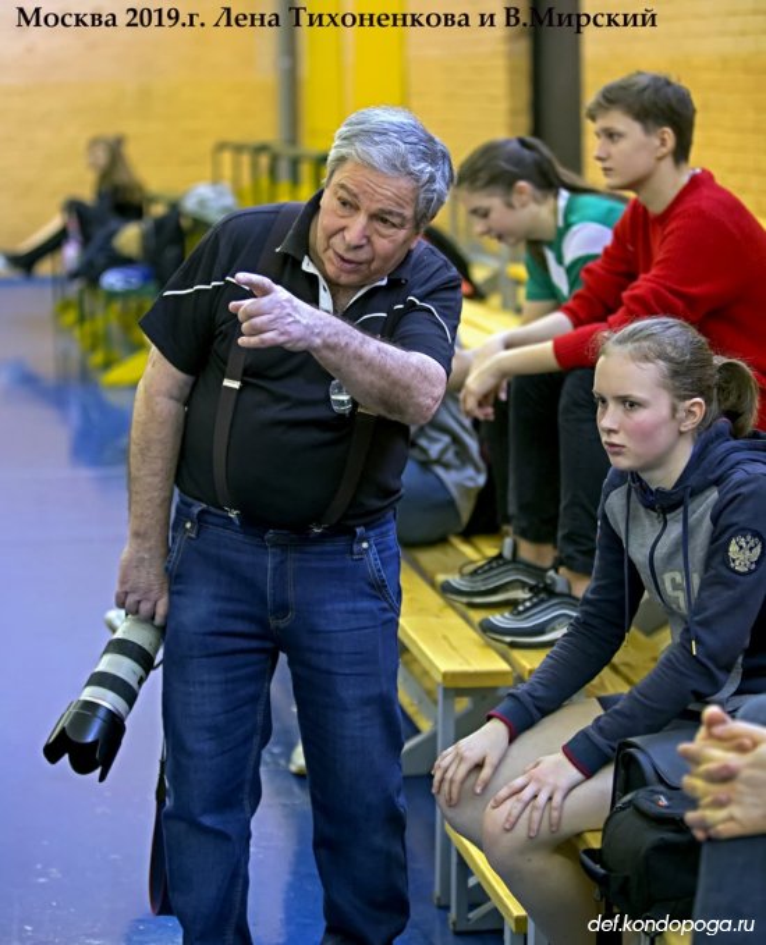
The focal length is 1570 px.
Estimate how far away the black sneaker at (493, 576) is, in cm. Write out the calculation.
Edge pixels: (442, 593), (516, 543)
Actual size across the line of sight: about 22.2 cm
Apparent size = sqrt((516 - 442)^2 + (593 - 543)^2) = 89 px
Depth = focal length * actual size / apparent size = 1570 * 22.2 / 89 = 391.6 cm
